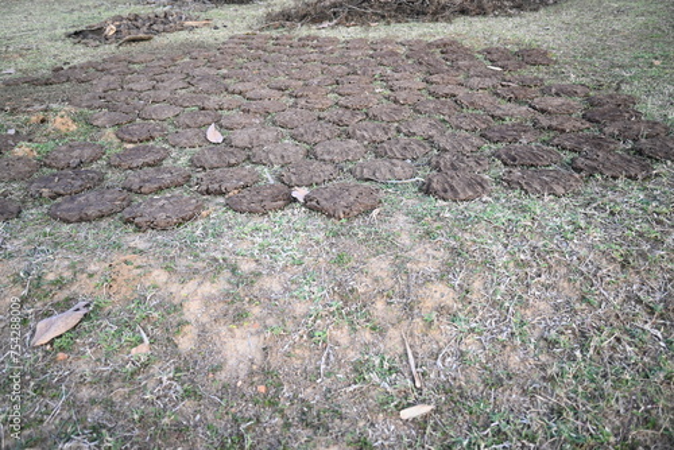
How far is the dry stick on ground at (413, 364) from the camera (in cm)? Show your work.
Endpoints: (404, 333), (419, 389)
Real span ~ 20.7 cm
Apparent span = sqrt((419 - 404)**2 + (389 - 333)**2) = 58 px
Focal length ~ 440 px
Distance from the camera = focal length * real span / apparent span = 440 * 20.7 / 58 = 157.0 cm
